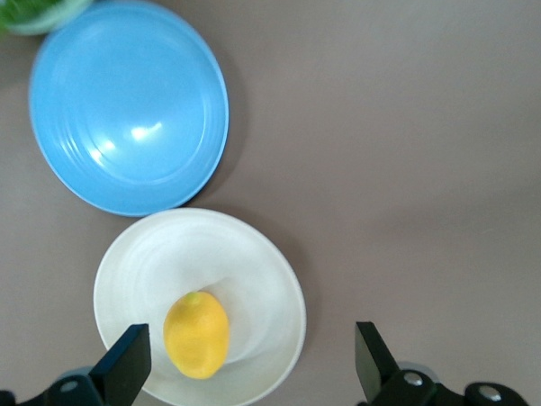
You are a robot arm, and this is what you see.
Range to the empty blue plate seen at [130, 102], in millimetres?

349

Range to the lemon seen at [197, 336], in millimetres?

329

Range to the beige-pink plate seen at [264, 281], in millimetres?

362

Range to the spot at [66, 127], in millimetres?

351

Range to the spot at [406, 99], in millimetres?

325

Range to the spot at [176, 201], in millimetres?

342

